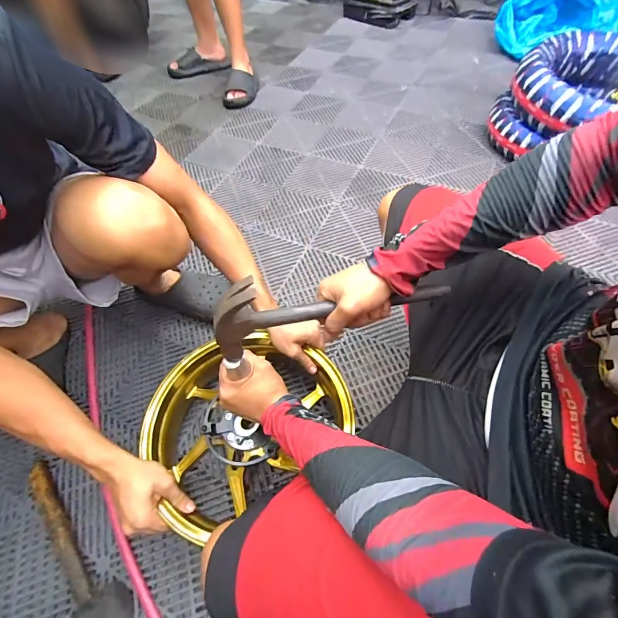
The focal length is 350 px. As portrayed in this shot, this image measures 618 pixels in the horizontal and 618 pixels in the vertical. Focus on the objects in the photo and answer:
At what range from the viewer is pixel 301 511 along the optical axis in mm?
398

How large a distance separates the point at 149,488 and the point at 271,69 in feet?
5.500

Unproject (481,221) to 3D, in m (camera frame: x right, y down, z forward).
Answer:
(0.183, -0.092, 0.369)

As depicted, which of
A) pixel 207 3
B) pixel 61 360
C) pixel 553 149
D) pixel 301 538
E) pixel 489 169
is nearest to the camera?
pixel 553 149

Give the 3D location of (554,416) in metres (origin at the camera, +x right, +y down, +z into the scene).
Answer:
(0.214, 0.094, 0.303)

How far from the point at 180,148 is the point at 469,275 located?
118.0 cm

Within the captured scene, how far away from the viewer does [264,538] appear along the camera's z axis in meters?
0.386

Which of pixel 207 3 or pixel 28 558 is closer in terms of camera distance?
pixel 28 558

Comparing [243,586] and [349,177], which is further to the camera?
[349,177]

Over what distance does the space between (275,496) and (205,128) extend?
1.336m

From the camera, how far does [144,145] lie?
482mm

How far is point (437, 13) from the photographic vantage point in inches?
66.89

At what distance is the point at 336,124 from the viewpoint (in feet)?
4.185

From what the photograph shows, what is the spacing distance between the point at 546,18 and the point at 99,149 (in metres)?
1.801

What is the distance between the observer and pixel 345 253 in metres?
0.937

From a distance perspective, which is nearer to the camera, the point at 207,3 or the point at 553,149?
the point at 553,149

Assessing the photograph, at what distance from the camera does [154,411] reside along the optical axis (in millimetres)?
601

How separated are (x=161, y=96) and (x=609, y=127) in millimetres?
1606

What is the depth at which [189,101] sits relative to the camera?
1440 mm

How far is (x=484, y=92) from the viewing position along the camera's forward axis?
1346 mm

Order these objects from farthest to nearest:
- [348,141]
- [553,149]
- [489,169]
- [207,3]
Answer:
[207,3], [348,141], [489,169], [553,149]

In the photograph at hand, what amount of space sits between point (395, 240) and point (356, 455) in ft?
0.784

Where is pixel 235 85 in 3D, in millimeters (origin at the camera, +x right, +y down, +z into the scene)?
(-294, -886, 1380)
